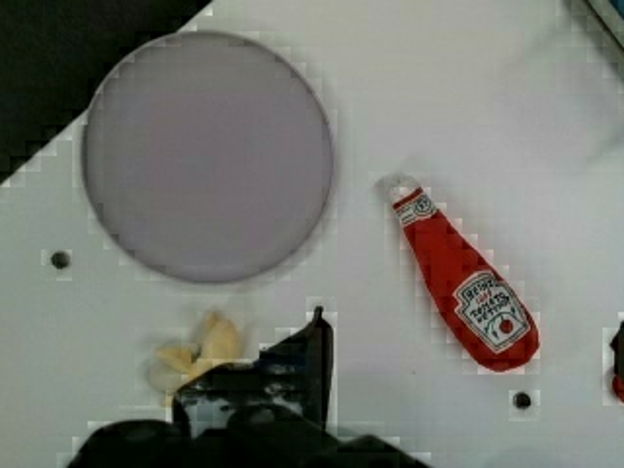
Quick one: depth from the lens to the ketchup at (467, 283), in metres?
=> 0.530 metres
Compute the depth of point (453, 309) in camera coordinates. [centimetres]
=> 53.1 centimetres
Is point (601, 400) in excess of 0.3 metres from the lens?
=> yep
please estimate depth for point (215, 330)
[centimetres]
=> 57.9 centimetres
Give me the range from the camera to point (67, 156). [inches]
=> 23.6 inches
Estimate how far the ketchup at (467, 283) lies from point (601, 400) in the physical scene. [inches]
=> 7.0 inches
